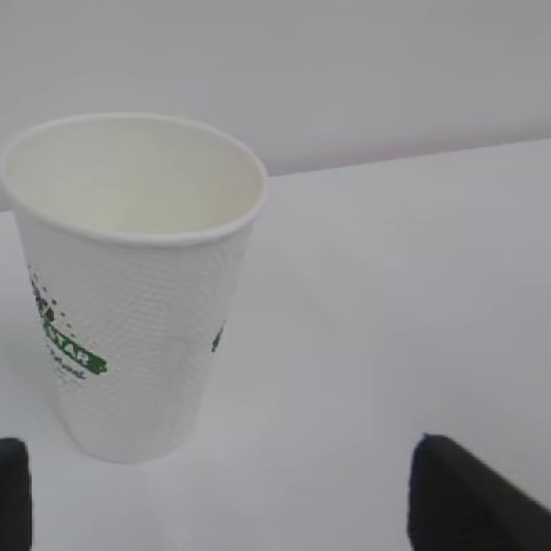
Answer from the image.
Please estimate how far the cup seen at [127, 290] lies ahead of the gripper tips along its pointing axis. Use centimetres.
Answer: 9.0 centimetres
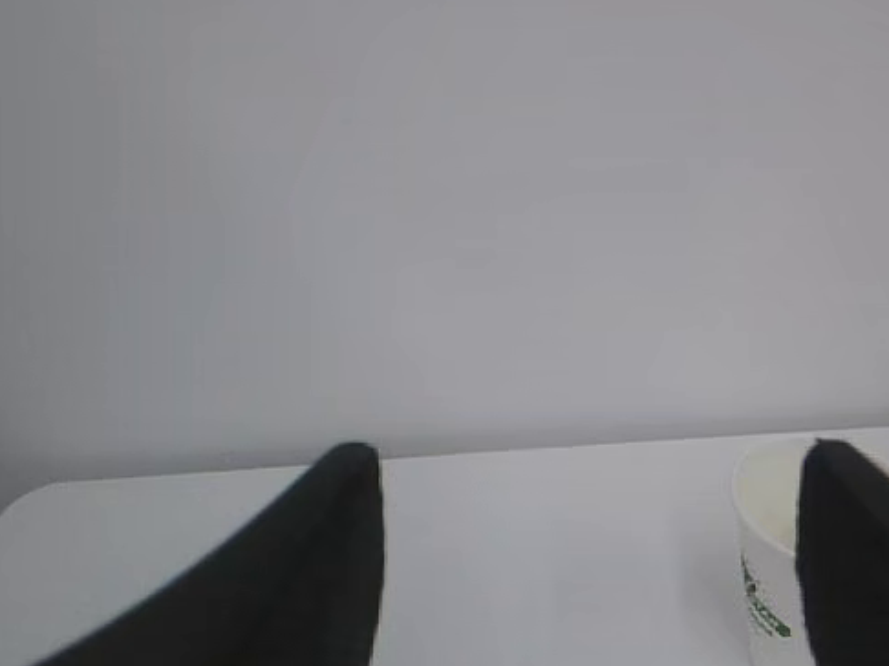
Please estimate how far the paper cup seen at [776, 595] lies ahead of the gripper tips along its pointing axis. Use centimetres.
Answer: 23.6 centimetres
